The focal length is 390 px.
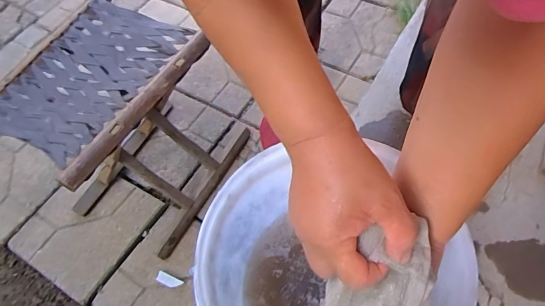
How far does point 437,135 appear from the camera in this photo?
0.301 m

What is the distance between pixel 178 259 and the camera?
0.762 m

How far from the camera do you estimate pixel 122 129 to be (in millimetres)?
537

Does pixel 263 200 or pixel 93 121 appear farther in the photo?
pixel 93 121

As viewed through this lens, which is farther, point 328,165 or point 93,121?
point 93,121

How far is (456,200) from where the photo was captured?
1.000ft

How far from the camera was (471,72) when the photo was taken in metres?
0.273

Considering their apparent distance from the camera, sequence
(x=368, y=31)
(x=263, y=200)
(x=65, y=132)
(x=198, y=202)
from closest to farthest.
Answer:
(x=263, y=200) < (x=65, y=132) < (x=198, y=202) < (x=368, y=31)

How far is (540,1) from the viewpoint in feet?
0.507

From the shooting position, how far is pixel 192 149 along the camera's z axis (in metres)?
0.778

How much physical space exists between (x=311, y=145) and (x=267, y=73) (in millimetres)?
63

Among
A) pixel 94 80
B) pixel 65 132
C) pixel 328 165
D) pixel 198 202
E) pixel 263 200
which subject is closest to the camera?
pixel 328 165

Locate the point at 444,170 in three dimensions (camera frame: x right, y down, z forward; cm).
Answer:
(13.7, 1.4, 30.2)

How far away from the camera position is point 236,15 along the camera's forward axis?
0.291 metres

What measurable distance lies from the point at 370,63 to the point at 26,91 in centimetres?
70.5

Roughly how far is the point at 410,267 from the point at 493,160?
0.339ft

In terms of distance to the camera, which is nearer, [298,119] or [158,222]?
[298,119]

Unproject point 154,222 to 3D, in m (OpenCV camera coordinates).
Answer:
(-0.236, 0.141, 0.804)

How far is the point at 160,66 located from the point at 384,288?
0.457 meters

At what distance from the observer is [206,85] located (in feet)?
3.111

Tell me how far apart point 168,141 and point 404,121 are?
514 millimetres

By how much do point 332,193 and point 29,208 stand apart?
79.7 cm

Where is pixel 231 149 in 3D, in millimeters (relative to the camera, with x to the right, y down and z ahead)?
(-84, -7, 830)
